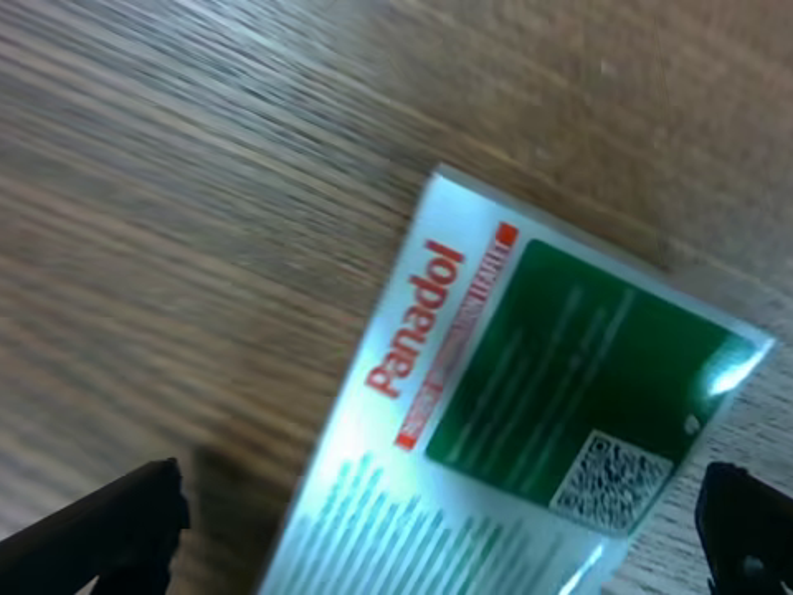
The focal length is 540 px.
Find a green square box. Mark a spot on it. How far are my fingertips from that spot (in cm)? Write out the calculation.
Where the fingertips would meet: at (438, 488), depth ~ 9.5 cm
Green square box: at (598, 362), depth ~ 7.1 cm
Ahead = object depth - fingertip depth = 7.1 - 9.5 = -2.4 cm
Right of the fingertips ~ 2.1 cm
Down from the fingertips ~ -2.5 cm
Total distance = sqrt(ahead**2 + right**2 + down**2) = sqrt((-2.4)**2 + 2.1**2 + (-2.5)**2) = 4.1 cm
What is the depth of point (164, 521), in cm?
8.9
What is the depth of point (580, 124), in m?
0.088
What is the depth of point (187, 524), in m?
0.105
